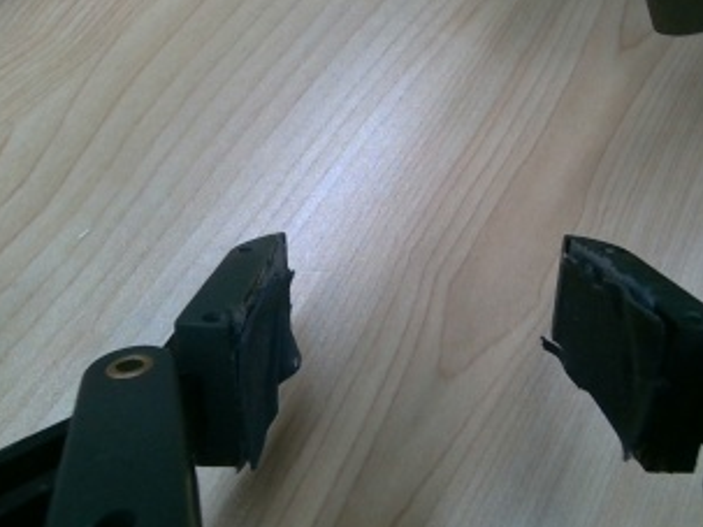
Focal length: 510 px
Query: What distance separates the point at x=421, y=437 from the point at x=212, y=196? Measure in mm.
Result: It comes to 81 mm.
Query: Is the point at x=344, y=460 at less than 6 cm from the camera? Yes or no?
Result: no
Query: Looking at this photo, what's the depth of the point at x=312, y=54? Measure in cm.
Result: The point at x=312, y=54 sits about 15.3 cm away.
